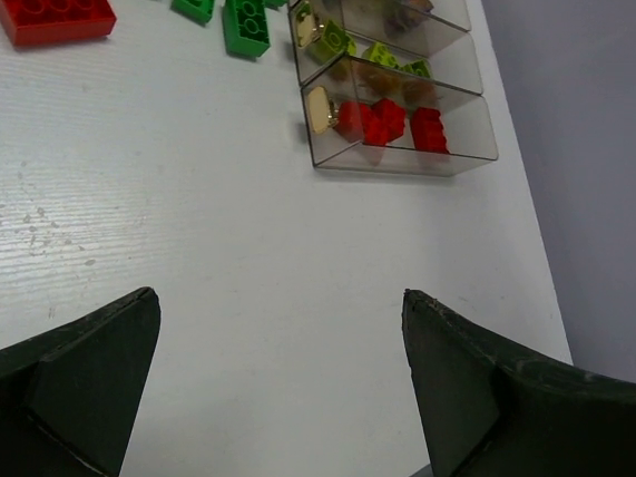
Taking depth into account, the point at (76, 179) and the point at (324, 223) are 8.1 in apart.
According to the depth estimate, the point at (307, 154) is 16.0 in from the camera.
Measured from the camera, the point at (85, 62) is 11.5 in away.
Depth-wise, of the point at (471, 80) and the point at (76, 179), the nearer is the point at (76, 179).
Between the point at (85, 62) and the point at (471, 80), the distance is 16.4 in.
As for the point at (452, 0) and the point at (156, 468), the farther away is the point at (452, 0).
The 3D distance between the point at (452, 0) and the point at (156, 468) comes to 22.6 in.
